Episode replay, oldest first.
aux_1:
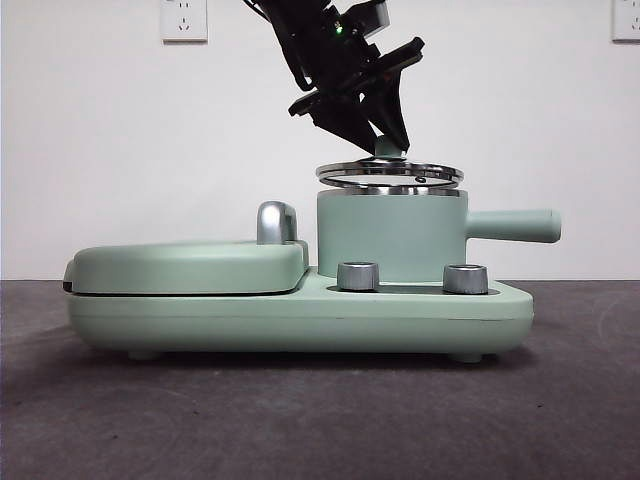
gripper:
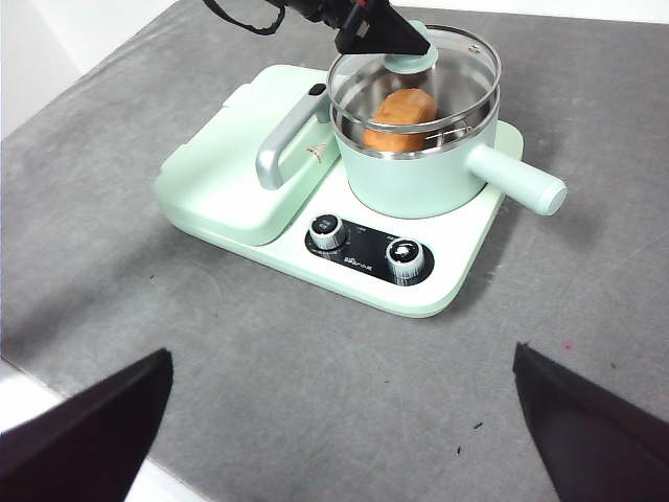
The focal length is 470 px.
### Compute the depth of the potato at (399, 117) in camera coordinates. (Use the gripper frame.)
0.430 meters

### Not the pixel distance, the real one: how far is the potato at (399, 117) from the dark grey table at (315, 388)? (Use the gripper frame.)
0.261 meters

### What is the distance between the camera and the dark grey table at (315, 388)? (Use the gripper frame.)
0.436 meters

